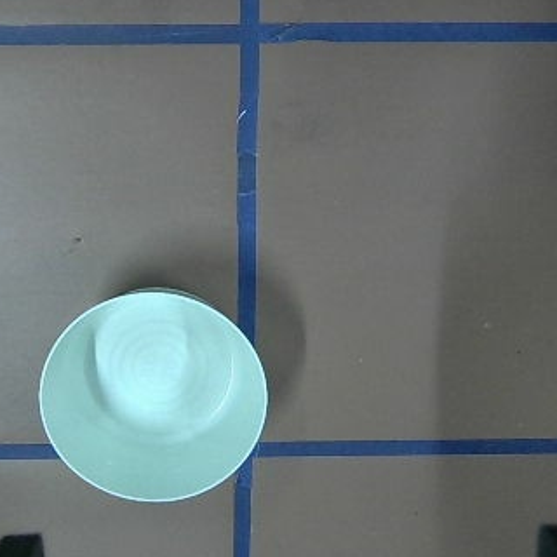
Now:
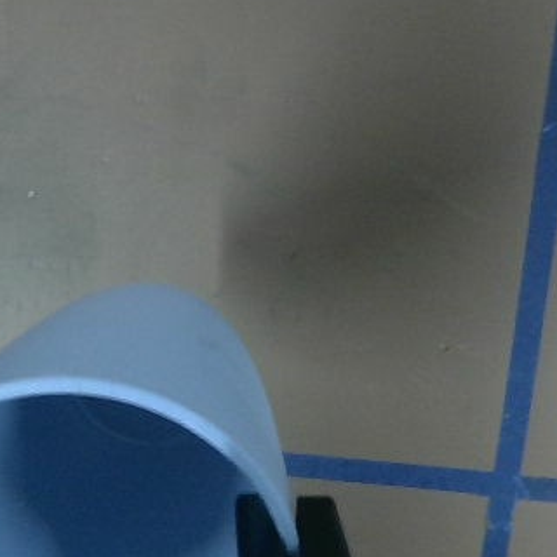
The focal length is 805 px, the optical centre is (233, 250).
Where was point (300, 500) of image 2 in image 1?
on the gripper
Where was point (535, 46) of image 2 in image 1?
out of view
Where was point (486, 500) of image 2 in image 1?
out of view
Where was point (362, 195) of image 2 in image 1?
out of view
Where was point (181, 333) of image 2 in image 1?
out of view
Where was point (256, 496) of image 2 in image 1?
on the gripper
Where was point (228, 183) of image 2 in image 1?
out of view
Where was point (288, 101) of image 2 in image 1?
out of view
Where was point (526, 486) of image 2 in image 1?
out of view
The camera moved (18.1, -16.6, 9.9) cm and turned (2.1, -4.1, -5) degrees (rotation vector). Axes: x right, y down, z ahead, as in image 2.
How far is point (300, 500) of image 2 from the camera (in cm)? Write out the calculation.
In image 1: it moves with the camera, so can't triangulate
Estimated depth ≈ 15.5 cm
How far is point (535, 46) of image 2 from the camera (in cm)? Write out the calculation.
In image 1: out of view, so can't triangulate
Estimated depth ≈ 26.7 cm
